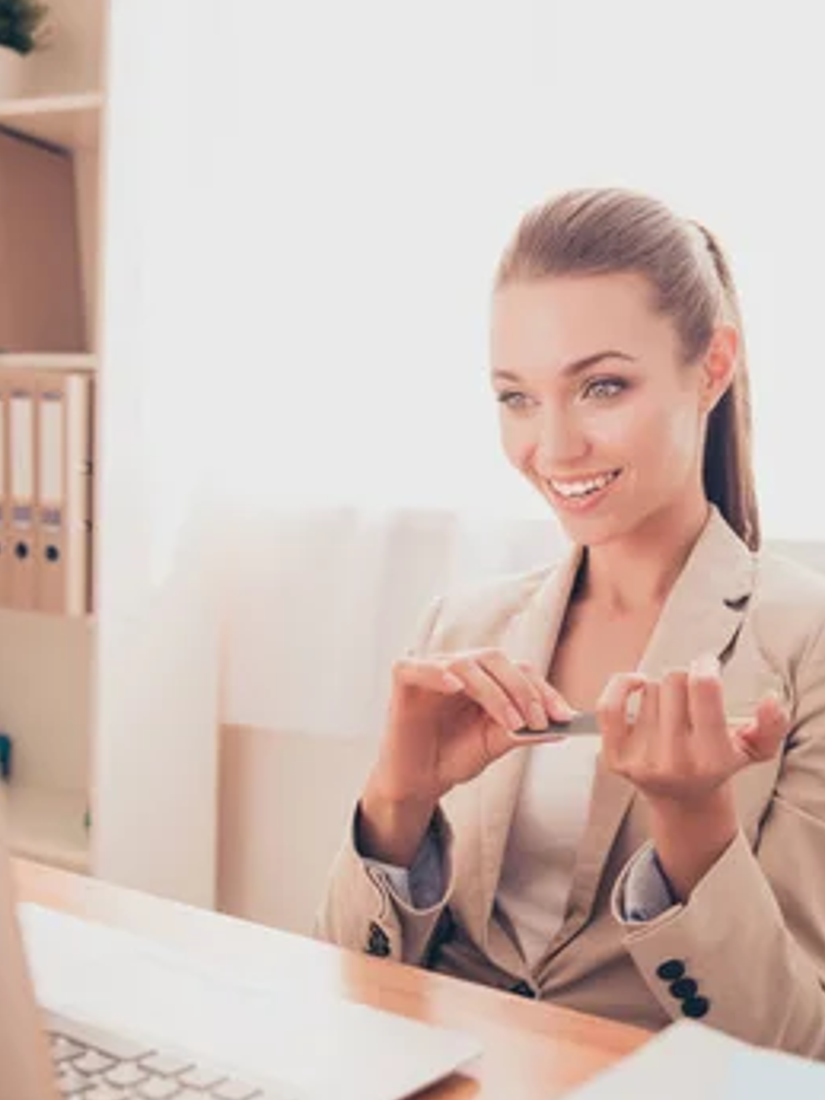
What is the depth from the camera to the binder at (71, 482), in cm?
207.6
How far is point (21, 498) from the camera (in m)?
2.121
